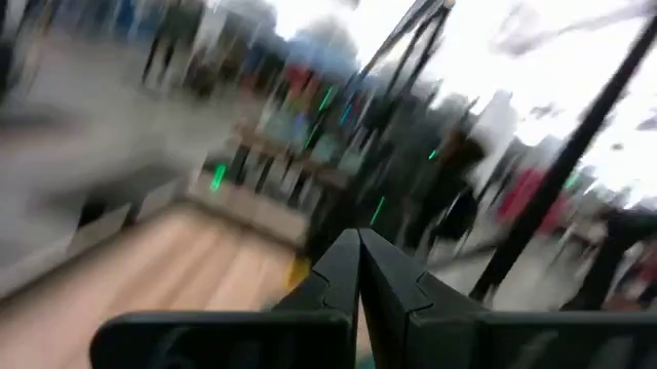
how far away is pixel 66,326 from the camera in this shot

It's about 38.8 cm away.

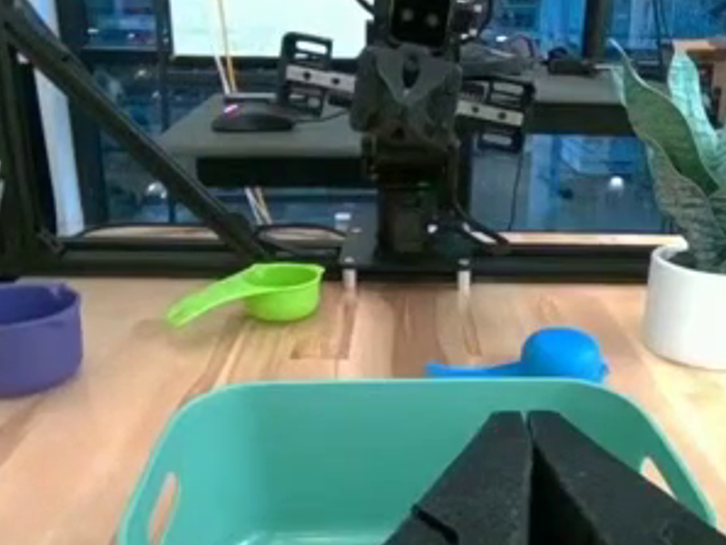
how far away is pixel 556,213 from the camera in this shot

It's about 316.5 cm away.

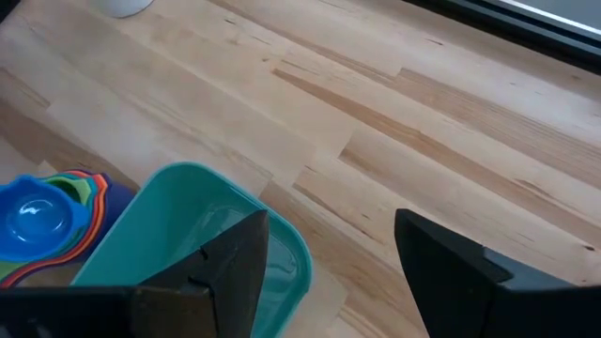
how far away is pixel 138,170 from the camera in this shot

It's about 33.1 cm away.

